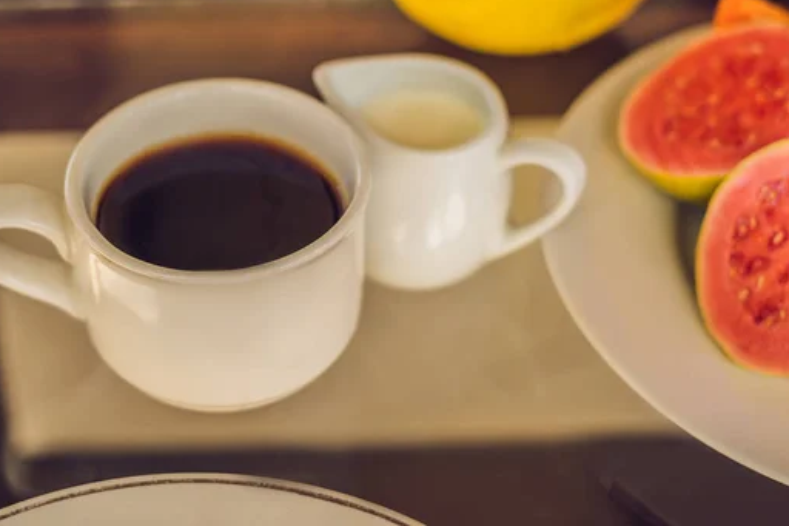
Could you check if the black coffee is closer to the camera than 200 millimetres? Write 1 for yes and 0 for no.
0
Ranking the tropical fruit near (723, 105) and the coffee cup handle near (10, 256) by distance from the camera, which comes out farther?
the tropical fruit
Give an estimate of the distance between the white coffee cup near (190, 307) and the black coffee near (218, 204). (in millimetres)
approx. 47 millimetres
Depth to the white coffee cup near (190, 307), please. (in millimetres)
approx. 374 millimetres
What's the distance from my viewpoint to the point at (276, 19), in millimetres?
approx. 563 millimetres
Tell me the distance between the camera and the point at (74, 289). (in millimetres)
approx. 405 millimetres
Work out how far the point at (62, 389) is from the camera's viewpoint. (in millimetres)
approx. 429 millimetres
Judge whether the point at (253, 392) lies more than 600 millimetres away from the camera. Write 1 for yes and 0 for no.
0
